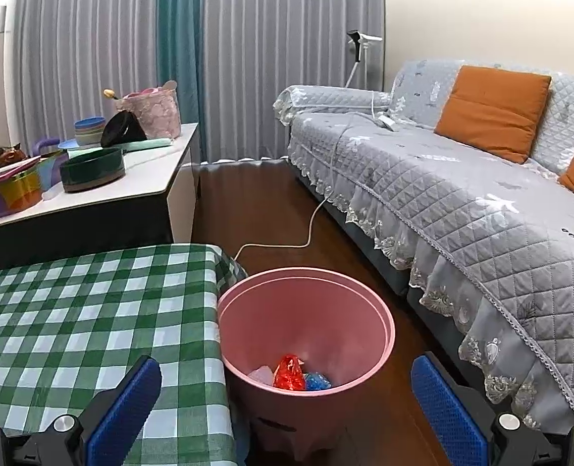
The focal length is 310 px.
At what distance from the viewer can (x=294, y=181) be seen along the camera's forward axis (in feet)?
6.24

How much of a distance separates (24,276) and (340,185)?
0.98 metres

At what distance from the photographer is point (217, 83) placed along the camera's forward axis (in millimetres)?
2072

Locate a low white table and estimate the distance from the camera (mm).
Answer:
[109,195], 466 mm

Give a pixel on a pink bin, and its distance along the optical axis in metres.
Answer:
(311, 306), 0.515 metres

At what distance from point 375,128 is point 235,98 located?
1.32 m

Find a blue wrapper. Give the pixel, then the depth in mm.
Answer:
(317, 383), 494 mm

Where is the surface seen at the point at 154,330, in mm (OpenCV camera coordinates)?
(-155, 110, 325)

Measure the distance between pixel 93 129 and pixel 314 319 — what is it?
91.6 centimetres

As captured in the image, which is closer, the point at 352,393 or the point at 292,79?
the point at 352,393

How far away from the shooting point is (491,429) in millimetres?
56

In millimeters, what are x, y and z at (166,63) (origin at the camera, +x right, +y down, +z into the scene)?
(-833, -1234, 1851)

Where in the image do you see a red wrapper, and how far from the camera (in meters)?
[289, 372], 0.459 meters

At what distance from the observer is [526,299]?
36.2cm

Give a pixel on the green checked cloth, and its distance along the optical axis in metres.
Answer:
[58, 316], 0.334 metres

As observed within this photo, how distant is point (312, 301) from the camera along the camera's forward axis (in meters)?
0.51

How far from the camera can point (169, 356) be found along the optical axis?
291 mm

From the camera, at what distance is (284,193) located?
5.544ft

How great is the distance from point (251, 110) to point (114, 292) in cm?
209.5

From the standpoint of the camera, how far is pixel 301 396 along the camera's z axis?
288 millimetres

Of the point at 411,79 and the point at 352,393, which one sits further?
the point at 411,79

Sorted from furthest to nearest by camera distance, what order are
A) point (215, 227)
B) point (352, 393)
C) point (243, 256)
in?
1. point (215, 227)
2. point (243, 256)
3. point (352, 393)

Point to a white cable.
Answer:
(283, 246)
